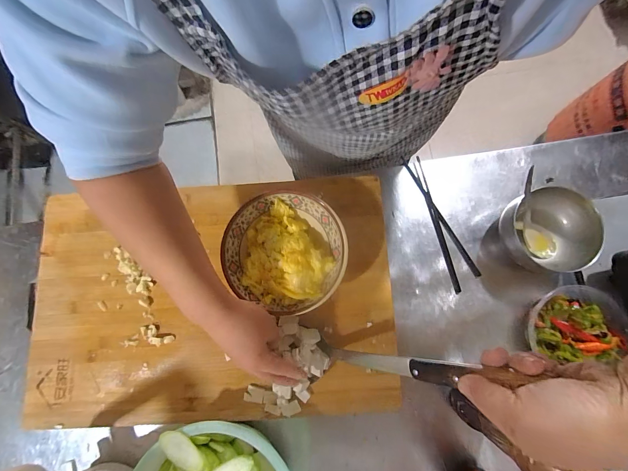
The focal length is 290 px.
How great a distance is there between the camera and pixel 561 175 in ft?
1.670

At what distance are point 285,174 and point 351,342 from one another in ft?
3.174

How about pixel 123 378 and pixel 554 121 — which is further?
pixel 554 121

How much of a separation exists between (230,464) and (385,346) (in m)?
0.258

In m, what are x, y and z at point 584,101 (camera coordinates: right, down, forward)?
(0.950, -0.468, 1.045)

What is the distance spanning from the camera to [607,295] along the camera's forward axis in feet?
1.442

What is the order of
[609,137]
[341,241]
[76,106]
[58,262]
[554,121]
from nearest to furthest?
[76,106] < [341,241] < [58,262] < [609,137] < [554,121]

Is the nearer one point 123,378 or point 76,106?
point 76,106

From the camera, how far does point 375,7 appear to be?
201mm

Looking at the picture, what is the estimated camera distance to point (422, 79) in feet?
0.726

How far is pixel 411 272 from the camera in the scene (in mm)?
485

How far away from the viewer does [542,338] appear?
43.2 cm

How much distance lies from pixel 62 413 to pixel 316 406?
38.0cm

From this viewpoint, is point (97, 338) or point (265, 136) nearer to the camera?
point (97, 338)

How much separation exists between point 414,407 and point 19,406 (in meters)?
0.624

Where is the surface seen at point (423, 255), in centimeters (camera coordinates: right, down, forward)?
(18.2, 3.4, 49.0)

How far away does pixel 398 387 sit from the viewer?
1.404ft

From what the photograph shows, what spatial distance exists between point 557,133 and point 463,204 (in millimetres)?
972

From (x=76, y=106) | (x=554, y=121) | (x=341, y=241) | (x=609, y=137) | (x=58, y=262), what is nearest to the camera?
(x=76, y=106)

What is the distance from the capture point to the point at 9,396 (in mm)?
460

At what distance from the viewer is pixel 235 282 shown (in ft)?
1.329

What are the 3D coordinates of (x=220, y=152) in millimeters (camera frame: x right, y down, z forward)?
(-417, -369, 1307)

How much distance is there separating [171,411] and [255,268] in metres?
0.250
